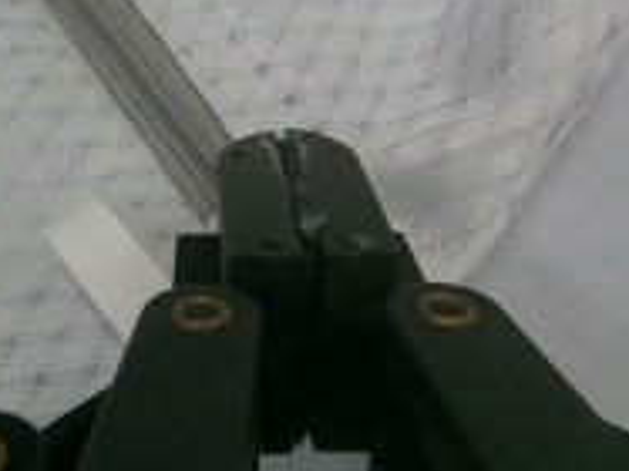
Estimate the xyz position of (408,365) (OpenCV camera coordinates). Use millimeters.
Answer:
(8, 11, 66)

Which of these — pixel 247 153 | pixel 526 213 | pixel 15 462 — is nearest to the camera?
pixel 15 462

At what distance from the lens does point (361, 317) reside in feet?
0.25

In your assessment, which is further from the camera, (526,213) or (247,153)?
(526,213)

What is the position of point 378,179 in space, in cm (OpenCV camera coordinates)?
(0.9, -0.8, 10.4)

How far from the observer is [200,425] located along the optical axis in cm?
5.6

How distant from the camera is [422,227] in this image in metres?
0.10

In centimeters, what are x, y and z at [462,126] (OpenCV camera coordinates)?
(2.1, -1.6, 10.7)

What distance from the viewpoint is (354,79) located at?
0.12 meters

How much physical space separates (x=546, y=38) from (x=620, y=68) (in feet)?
0.05

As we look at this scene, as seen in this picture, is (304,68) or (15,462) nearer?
(15,462)

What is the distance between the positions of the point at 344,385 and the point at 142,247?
0.136ft

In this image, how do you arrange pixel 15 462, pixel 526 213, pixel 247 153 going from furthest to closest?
pixel 526 213 → pixel 247 153 → pixel 15 462

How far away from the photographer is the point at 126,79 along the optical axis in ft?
0.41

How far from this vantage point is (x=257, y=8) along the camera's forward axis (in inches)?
5.05

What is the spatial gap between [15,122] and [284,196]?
64mm

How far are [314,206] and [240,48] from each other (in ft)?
0.18

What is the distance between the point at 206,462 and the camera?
52 millimetres

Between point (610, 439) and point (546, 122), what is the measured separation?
6.9cm

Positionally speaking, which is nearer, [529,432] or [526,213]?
[529,432]

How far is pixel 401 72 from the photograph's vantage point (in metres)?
0.12

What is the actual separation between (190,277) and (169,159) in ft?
0.14

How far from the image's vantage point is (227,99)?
12.2cm
